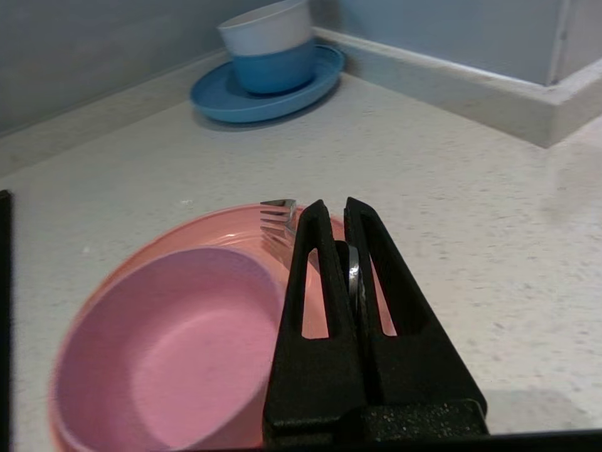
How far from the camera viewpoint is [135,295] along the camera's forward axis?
262 mm

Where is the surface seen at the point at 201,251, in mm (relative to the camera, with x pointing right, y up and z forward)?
(-64, -16, 264)

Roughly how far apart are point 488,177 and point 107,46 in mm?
516

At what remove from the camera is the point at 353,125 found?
0.462m

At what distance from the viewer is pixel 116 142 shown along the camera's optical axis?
0.550m

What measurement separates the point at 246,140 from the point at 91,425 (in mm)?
342

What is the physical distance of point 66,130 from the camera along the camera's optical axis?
0.553 metres

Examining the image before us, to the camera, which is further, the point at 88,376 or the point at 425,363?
the point at 88,376

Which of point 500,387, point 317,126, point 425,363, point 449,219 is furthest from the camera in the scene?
point 317,126

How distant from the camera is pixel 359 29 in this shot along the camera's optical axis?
1.815 ft

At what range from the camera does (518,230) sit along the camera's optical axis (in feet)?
0.987

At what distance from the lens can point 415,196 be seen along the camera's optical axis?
350mm

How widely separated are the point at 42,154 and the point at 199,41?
274mm

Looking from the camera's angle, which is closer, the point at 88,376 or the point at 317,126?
the point at 88,376

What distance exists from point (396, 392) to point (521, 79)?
394 mm

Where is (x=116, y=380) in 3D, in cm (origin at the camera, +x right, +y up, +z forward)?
(-10.8, -9.0, 23.8)

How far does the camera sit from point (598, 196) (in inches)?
12.21

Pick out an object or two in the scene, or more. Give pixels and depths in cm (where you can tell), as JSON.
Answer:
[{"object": "speckled white tabletop", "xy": [473, 207], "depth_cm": 32.8}, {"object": "white bowl", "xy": [266, 28], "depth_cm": 48.0}, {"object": "pink plate", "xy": [210, 228], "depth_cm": 32.3}, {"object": "blue plate", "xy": [222, 103]}, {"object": "pink bowl", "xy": [172, 339], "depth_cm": 26.9}, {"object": "blue bowl", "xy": [273, 69], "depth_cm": 51.2}]
